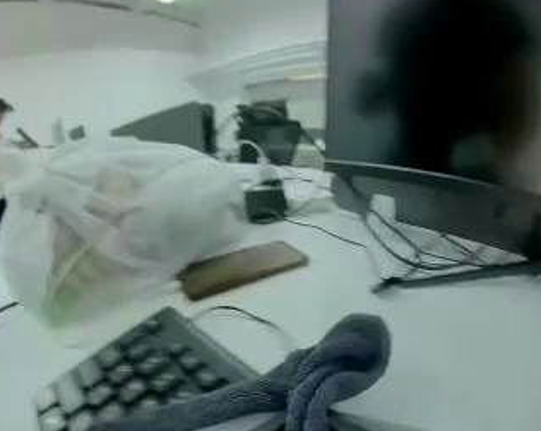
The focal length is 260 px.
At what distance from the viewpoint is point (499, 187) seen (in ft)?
0.69

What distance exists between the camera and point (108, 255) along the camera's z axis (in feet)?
0.84

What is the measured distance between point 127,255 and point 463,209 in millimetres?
448

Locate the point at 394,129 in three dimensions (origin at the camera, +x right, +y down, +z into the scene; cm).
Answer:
(13.7, -10.5, 28.0)

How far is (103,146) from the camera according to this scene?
0.990ft

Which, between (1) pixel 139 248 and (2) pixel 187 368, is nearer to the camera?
(2) pixel 187 368

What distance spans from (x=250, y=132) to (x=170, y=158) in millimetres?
1610

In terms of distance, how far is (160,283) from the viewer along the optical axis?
0.28 metres

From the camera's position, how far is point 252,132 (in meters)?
1.85

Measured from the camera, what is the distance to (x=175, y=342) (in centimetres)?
16.5

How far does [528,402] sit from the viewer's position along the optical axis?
0.09 metres

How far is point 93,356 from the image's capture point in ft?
0.51

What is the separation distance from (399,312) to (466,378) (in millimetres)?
88

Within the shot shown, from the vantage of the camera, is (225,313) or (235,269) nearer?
(225,313)

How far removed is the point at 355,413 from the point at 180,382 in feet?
0.36

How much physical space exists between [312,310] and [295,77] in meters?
4.11

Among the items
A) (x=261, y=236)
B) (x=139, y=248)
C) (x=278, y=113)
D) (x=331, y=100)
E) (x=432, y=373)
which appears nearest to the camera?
(x=432, y=373)

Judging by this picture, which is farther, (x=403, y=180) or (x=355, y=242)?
(x=355, y=242)

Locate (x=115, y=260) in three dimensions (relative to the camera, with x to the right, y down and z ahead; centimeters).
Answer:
(-16.5, 4.1, 25.7)

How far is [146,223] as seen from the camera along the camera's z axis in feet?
0.91

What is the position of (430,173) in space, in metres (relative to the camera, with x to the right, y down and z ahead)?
(0.173, -0.054, 0.259)

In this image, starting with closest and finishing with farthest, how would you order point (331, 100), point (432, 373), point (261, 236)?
point (432, 373), point (331, 100), point (261, 236)

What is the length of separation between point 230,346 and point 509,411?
21.6cm
